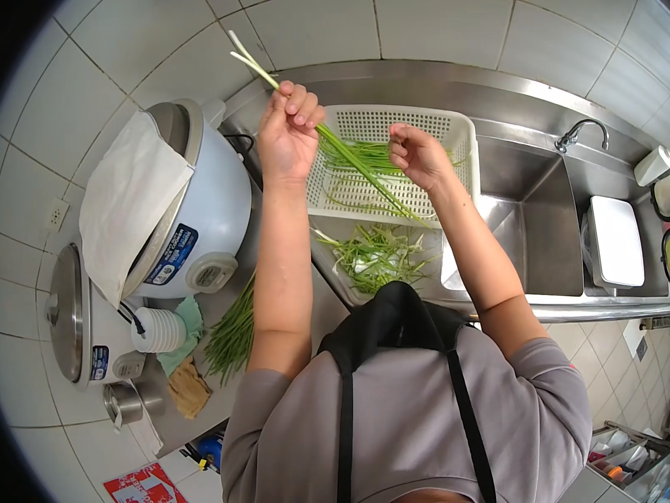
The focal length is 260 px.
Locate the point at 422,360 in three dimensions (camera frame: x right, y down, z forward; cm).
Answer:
(8.9, 11.4, 24.0)

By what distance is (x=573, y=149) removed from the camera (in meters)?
0.484

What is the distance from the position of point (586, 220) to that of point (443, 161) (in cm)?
94.9

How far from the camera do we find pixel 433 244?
55.0 centimetres

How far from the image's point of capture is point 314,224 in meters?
0.632

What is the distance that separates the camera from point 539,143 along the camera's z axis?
53.1cm

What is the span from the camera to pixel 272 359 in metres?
0.293

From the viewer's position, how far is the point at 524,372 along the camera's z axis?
0.193 m

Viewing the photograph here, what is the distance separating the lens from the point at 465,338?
9.62 inches

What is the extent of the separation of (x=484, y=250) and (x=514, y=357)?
0.155 m

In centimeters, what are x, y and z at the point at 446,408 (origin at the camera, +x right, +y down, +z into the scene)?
(9.6, 14.2, 18.4)

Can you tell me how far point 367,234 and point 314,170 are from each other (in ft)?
0.672

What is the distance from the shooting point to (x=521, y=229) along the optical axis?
80.1 cm

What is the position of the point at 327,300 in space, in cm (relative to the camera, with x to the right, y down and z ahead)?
(-1.6, 10.2, 53.2)

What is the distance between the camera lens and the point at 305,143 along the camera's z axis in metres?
0.278

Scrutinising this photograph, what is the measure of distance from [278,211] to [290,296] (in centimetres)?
10.8

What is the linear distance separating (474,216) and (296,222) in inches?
9.52

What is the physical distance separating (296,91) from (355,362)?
0.294m
